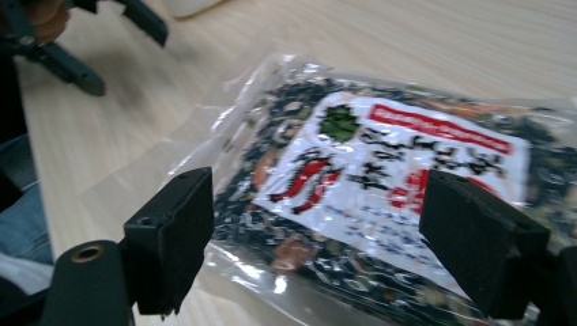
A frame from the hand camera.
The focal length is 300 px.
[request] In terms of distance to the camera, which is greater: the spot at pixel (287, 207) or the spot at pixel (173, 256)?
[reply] The spot at pixel (287, 207)
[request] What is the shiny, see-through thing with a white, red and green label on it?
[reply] It's a clear plastic bag filled with a dark, mixed dried food or similar bits.
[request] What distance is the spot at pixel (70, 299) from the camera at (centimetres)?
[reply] 5 cm
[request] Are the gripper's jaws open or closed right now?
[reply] The gripper is open, with a wide gap between its two black jaws.
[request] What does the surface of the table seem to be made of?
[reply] It looks like pale wood or a wood-effect laminate.
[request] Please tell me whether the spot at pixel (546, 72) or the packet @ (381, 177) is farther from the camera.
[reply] The spot at pixel (546, 72)
